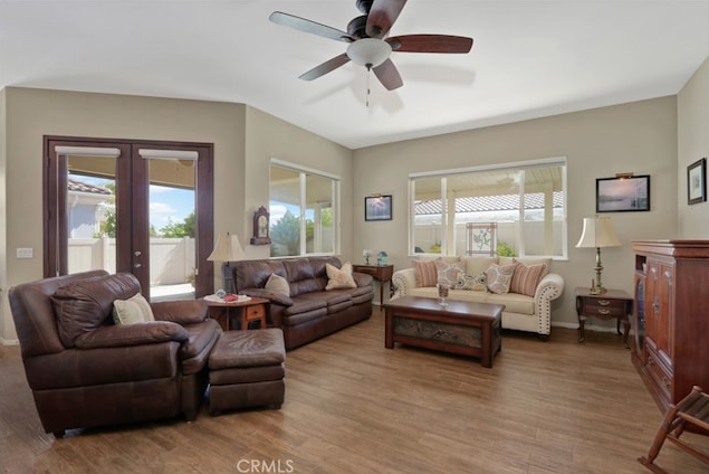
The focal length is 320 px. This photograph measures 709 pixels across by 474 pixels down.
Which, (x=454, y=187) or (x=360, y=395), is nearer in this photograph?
(x=360, y=395)

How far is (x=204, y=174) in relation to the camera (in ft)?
13.7

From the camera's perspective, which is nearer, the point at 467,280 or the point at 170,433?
the point at 170,433

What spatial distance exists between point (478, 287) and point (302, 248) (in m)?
2.77

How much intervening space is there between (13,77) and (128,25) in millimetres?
1978

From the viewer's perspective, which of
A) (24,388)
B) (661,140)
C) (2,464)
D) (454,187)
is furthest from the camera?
(454,187)

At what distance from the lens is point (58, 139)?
3.74 meters

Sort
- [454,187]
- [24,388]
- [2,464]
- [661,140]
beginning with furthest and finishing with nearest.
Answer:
[454,187], [661,140], [24,388], [2,464]

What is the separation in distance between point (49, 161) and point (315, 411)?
4.16 meters

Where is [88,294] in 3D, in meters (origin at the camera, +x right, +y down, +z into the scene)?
(-1.71, 0.37, 2.06)

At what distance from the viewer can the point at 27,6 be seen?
2.38 meters

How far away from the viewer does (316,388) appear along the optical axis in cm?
262

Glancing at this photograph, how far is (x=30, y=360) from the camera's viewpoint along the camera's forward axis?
6.15ft

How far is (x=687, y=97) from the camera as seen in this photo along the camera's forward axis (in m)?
3.51

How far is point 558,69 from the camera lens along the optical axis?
325 cm

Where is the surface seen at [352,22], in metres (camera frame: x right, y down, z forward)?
(-0.01, -1.42, 2.13)

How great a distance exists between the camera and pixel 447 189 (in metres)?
5.43

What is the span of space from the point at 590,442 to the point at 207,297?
333 centimetres

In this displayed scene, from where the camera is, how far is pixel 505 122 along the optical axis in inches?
188

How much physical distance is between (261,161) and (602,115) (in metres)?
4.57

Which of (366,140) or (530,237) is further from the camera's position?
(366,140)

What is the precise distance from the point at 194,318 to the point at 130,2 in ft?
8.06

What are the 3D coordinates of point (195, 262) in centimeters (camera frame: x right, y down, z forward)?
(-204, 32, 411)
